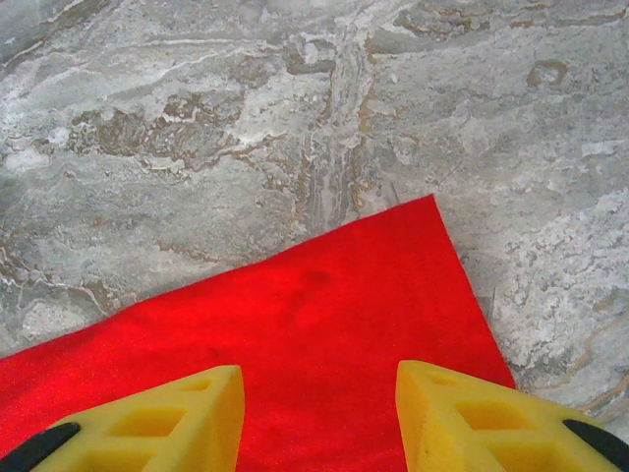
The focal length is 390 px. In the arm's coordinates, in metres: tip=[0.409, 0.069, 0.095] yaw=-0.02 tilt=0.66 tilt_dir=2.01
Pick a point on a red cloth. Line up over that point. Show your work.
Red cloth: pixel (319, 320)
Going straight down, the gripper lands at: (376, 342)
Offset right in the image: about -0.025 m
Offset up in the image: about 0.009 m
Image right, in the arm's axes = (cos(yaw), sin(yaw)) = (cos(-0.02), sin(-0.02)) = (1.000, -0.020)
Image up, in the arm's axes = (-sin(yaw), cos(yaw)) = (0.020, 1.000)
Move = offset right * image right + offset up * image up = -0.025 * (1.000, -0.020) + 0.009 * (0.020, 1.000) = (-0.025, 0.009) m
Target = tip + move = (0.409, 0.069) + (-0.025, 0.009) = (0.384, 0.078) m
Distance to move = sqrt((-0.025)^2 + 0.009^2) = 0.027 m
Lined up to begin with (within 0.02 m)? 0.027 >= 0.02, so no
